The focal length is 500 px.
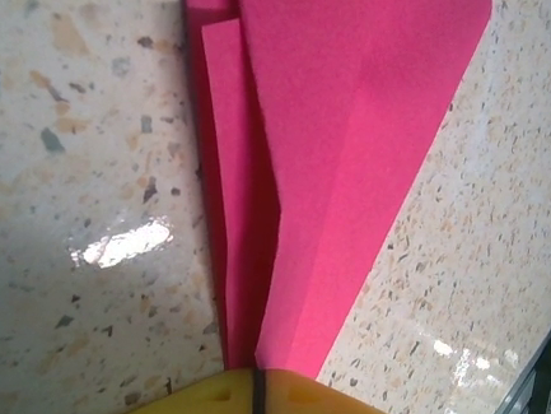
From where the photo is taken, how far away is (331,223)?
0.100 m

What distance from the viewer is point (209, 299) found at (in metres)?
0.082

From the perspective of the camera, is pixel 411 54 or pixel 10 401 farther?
pixel 411 54

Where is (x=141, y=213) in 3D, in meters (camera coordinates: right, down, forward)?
(-0.019, 0.001, 0.068)

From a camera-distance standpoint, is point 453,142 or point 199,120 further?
point 453,142

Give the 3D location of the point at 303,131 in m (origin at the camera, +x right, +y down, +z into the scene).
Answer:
(0.004, -0.012, 0.081)

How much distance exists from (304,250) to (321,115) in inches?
0.93

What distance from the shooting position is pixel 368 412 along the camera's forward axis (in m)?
0.073

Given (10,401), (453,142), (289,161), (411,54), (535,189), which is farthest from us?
(535,189)

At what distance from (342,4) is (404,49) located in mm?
27

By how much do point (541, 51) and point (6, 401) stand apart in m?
0.190

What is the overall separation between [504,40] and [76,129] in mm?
136

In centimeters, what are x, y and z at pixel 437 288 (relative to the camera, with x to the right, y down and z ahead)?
(5.0, 2.5, 15.5)

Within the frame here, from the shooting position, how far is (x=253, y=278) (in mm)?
83

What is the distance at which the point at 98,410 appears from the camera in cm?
7.0

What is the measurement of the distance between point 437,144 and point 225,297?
7.8 centimetres

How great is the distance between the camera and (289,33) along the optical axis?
0.075 meters

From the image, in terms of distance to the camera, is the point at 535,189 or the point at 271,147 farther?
the point at 535,189

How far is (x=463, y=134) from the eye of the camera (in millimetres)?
143

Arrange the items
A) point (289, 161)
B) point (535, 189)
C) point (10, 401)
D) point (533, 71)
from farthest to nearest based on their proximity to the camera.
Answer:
1. point (535, 189)
2. point (533, 71)
3. point (289, 161)
4. point (10, 401)

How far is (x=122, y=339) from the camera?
7.0cm

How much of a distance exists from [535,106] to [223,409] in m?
0.167

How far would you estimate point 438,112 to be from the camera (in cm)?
11.9
